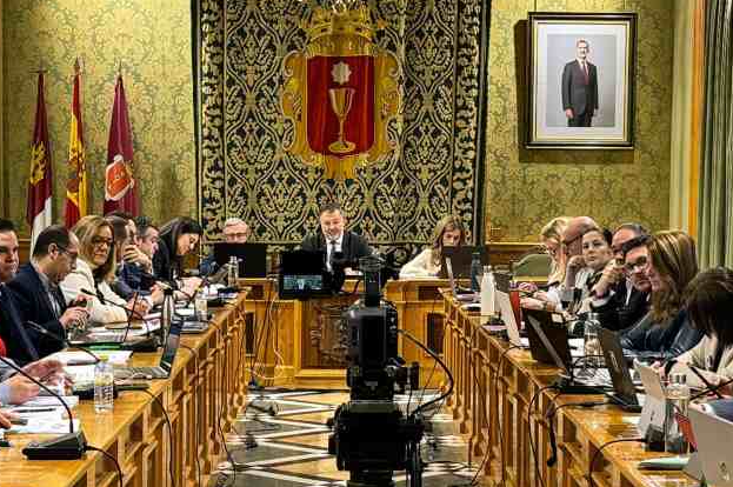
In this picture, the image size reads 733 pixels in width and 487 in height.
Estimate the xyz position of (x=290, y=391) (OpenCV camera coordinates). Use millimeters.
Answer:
(-559, 1081, 11291)

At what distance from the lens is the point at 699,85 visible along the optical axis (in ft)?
38.0

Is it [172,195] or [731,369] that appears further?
[172,195]

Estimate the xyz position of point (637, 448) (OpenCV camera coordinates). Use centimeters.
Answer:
(73, 56, 417)

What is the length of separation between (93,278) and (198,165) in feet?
12.9

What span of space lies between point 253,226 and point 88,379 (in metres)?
7.37

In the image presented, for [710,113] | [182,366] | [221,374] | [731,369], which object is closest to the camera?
[731,369]

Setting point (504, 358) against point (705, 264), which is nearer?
point (504, 358)

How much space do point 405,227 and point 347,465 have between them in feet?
31.8

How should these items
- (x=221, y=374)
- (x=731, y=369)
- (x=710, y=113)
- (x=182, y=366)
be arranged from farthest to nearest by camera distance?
(x=710, y=113)
(x=221, y=374)
(x=182, y=366)
(x=731, y=369)

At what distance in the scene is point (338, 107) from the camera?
41.5ft

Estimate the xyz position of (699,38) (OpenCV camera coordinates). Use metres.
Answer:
(2.51, -1.55, 11.59)

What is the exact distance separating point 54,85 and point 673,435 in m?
9.40

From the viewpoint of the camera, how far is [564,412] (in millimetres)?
5108

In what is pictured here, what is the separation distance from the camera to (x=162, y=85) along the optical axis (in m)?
12.7

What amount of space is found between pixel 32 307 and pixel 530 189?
20.3 ft

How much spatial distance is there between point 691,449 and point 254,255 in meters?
7.28

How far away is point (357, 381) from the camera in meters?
3.09

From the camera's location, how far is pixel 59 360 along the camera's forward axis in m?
5.57

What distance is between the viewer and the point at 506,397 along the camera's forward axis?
719 centimetres

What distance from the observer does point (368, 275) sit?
330 cm

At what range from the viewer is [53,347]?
7458mm

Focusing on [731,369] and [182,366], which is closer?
[731,369]
